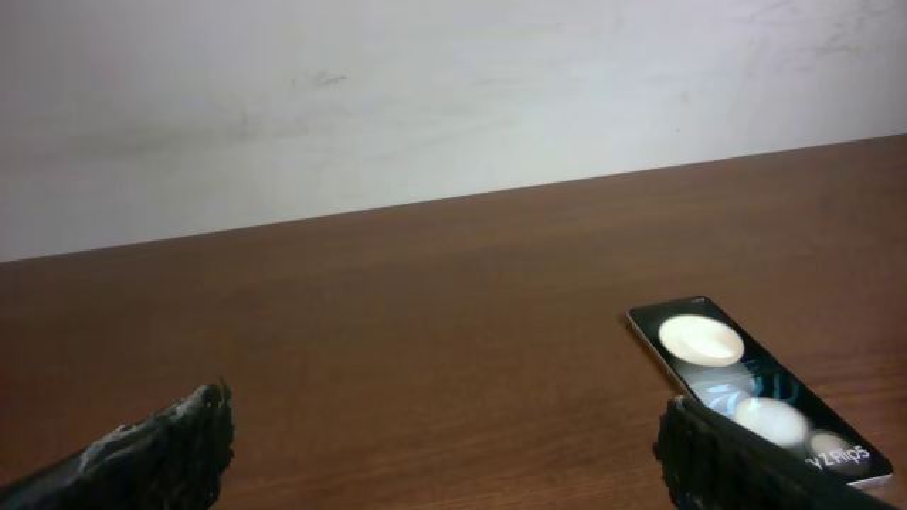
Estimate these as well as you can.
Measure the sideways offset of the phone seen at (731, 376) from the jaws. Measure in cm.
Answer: 18.8 cm to the right
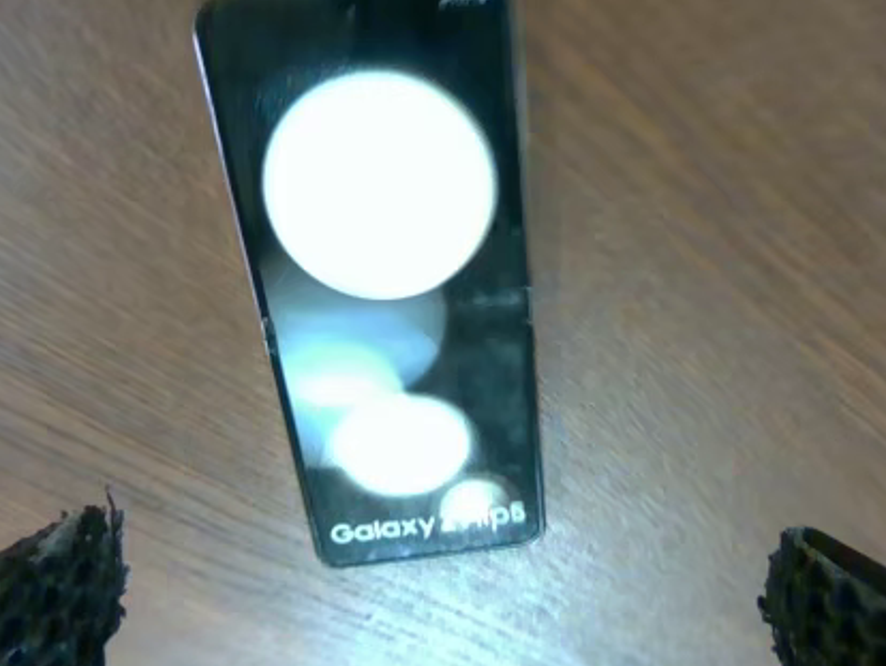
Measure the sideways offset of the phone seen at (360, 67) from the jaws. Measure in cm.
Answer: 2.2 cm to the left
